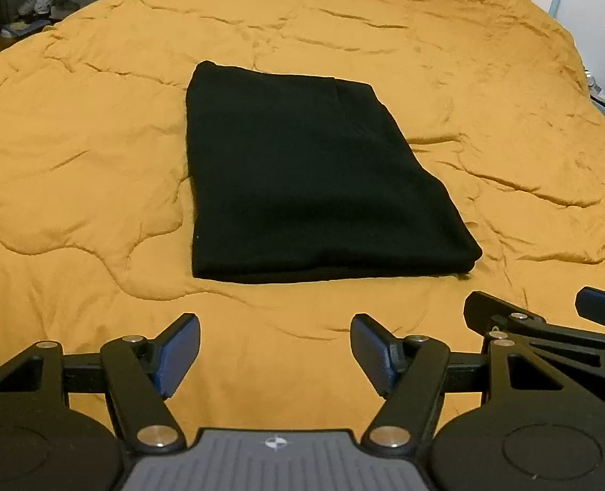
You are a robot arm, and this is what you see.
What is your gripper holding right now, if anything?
My gripper is not holding anything.
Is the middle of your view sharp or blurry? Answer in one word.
Sharp
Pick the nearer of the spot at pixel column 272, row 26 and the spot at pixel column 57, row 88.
spot at pixel column 57, row 88
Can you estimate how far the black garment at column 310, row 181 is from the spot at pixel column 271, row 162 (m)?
0.049
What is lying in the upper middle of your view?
It is a folded piece of black fabric.
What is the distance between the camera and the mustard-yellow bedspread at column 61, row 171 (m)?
0.357
